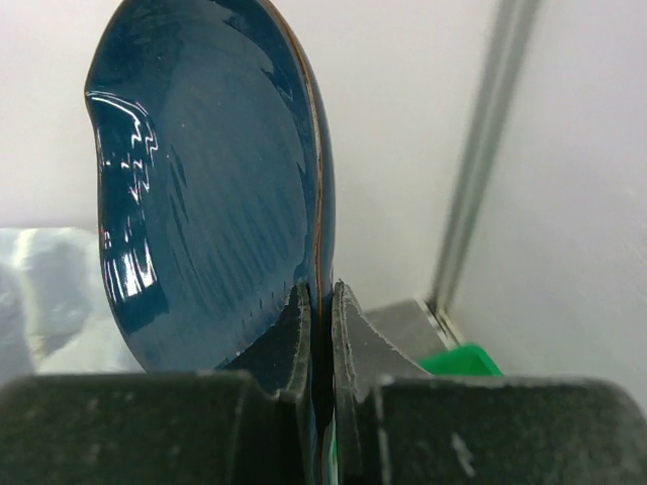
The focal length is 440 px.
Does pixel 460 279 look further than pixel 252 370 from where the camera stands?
Yes

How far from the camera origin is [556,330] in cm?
45.1

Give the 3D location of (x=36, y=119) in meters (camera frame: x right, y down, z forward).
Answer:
(-0.229, -0.098, 0.349)

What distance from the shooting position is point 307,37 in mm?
374

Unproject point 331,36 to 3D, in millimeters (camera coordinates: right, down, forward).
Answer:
(7, -179, 380)

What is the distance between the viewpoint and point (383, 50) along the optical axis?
40.1cm

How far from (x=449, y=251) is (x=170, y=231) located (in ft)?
1.54

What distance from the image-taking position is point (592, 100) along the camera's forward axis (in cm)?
35.2

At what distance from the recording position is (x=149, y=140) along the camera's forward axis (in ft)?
0.65

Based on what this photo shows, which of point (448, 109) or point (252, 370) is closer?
point (252, 370)

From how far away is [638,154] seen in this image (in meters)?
0.33

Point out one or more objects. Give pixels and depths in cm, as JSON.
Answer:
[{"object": "plate", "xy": [215, 192], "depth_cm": 18.0}]

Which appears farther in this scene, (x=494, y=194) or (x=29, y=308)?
(x=494, y=194)

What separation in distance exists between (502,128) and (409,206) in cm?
14.0

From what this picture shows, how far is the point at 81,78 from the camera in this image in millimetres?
341

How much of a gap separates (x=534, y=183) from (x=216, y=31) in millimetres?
373

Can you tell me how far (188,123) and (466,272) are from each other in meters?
0.49

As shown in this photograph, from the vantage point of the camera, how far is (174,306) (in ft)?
0.65
